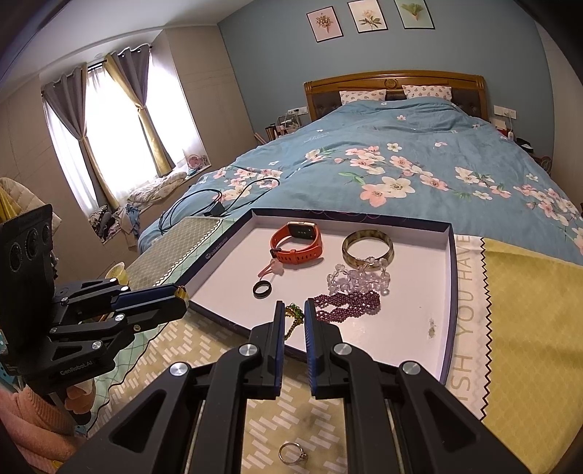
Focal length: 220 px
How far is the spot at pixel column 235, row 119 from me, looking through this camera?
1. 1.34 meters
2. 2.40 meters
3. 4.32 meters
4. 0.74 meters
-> 2
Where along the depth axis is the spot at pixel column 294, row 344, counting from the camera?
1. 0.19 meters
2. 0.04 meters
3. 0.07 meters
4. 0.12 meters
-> 1
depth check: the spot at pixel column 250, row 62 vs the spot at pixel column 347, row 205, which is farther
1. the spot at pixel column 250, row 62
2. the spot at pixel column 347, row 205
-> 1
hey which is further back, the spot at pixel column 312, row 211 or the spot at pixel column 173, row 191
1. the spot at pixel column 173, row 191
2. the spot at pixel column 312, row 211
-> 1
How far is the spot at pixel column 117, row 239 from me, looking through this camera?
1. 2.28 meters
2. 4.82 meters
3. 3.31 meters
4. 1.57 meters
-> 4
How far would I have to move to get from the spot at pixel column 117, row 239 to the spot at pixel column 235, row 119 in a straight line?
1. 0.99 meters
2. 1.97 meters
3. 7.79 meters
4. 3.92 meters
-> 2
